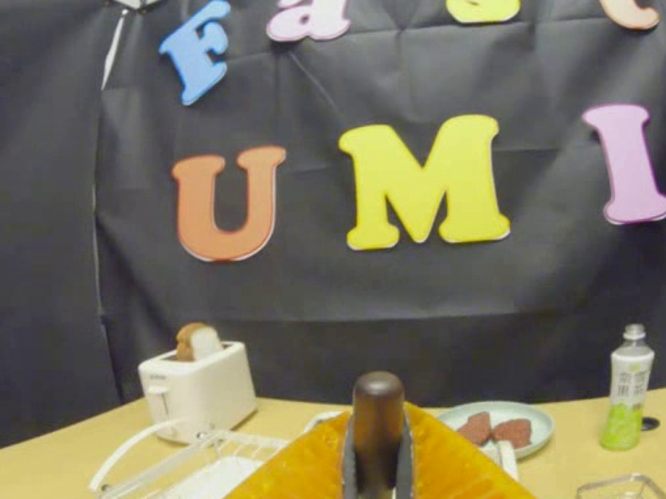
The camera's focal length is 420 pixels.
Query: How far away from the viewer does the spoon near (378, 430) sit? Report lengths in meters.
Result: The camera is separated from the spoon near (378, 430) by 0.098 m.
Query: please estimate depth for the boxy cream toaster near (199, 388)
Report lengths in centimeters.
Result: The boxy cream toaster near (199, 388) is at a depth of 62.6 cm.
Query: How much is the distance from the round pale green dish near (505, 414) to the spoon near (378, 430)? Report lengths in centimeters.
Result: Measured in 3D, the distance from the round pale green dish near (505, 414) to the spoon near (378, 430) is 67.5 cm.
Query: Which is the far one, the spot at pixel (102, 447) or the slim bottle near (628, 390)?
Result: When the spot at pixel (102, 447) and the slim bottle near (628, 390) are compared by camera distance, the farther is the spot at pixel (102, 447).
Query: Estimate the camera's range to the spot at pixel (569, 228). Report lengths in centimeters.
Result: The z-distance from the camera to the spot at pixel (569, 228) is 79.6 cm.
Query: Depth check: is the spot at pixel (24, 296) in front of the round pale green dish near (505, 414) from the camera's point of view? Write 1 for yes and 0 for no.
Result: 0
